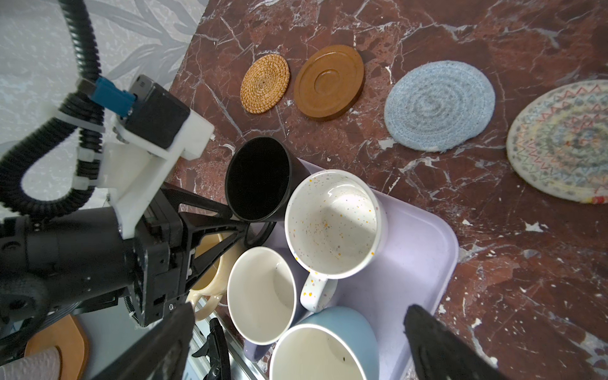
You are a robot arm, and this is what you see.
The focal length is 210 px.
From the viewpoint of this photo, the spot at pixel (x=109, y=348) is 47.0 cm away.
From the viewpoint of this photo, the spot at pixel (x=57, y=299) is 12.5 cm away.
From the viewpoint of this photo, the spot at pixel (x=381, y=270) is 25.0 cm away.
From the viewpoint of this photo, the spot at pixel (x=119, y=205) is 14.4 cm away.
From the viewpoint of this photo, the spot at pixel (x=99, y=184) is 13.3 cm away.
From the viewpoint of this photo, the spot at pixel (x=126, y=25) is 48.8 cm away.
